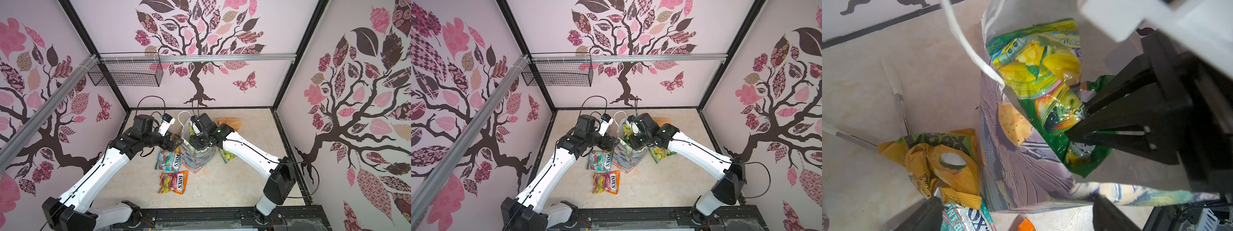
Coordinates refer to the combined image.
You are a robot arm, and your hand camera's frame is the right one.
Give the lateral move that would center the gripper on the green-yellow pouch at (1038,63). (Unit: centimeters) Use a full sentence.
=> In the left-right direction, the green-yellow pouch at (1038,63) is displaced from the claw by 2.1 cm to the right.
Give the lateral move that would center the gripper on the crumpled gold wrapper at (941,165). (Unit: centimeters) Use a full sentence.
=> In the left-right direction, the crumpled gold wrapper at (941,165) is displaced from the claw by 10.8 cm to the left.
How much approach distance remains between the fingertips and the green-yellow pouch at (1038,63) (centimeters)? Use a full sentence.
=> The approach depth from the fingertips to the green-yellow pouch at (1038,63) is about 8.6 cm.
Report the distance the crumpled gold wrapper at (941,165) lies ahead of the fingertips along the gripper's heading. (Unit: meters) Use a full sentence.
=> Counting only the direction the gripper points, the crumpled gold wrapper at (941,165) is ahead of the jaw tips by 0.129 m.
